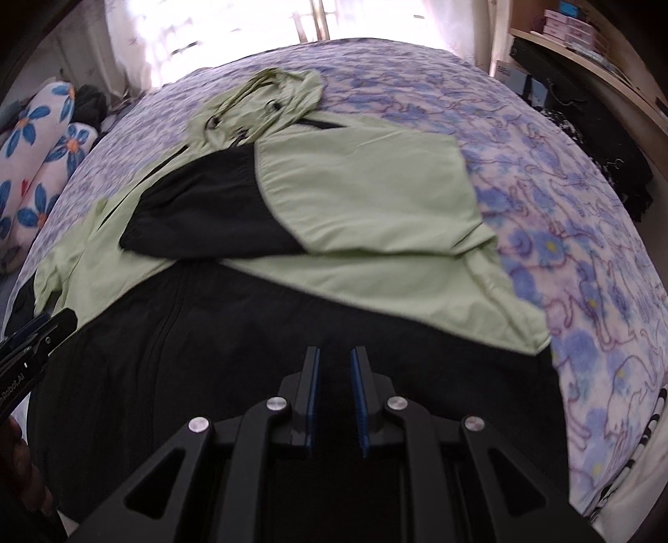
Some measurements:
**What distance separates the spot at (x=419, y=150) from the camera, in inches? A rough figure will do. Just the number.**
10

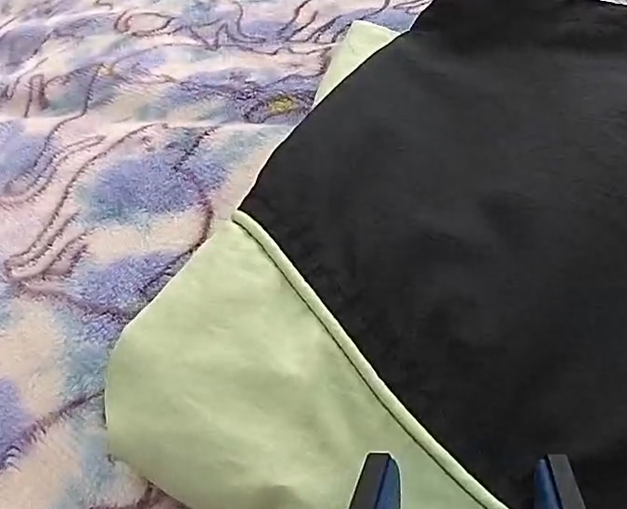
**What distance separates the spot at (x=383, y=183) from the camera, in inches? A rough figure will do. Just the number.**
7

